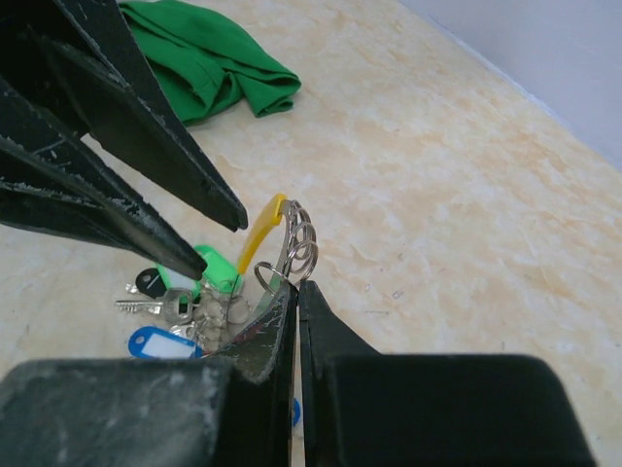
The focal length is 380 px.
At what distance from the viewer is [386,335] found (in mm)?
284

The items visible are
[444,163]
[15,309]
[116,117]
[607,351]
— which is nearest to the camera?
[116,117]

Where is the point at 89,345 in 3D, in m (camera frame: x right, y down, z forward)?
(-0.141, 0.069, 0.240)

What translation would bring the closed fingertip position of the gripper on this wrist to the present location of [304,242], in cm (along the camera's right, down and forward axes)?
(0.1, -1.8, 0.6)

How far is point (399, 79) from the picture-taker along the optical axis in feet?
1.670

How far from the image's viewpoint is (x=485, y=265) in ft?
1.129

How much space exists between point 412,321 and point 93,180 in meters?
0.250

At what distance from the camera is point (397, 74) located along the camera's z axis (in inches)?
20.34

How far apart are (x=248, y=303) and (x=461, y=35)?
1.902 feet

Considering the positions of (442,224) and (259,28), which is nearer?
(442,224)

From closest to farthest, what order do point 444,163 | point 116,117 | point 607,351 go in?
point 116,117
point 607,351
point 444,163

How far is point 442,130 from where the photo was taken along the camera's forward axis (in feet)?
1.498

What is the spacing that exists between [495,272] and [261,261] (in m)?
0.208

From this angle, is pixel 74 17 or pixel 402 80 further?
pixel 402 80

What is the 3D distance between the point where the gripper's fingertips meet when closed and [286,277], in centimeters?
0.8

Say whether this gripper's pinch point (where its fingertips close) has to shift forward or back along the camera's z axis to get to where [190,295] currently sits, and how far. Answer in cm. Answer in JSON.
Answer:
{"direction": "forward", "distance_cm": 11.4}

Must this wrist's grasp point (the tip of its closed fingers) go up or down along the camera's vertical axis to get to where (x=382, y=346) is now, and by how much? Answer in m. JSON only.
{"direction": "down", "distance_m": 0.060}

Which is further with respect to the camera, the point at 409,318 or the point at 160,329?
the point at 409,318

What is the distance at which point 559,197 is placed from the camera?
16.68 inches

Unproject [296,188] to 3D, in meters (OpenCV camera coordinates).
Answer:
(-0.013, -0.045, 0.354)

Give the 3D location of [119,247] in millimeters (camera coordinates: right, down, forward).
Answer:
(-67, 4, 131)

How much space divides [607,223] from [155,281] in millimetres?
463

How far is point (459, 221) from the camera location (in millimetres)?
371

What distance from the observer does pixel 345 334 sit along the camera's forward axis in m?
0.091

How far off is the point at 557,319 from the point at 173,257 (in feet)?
1.094

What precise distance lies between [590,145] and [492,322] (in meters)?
0.353

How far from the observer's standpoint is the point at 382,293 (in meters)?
0.305
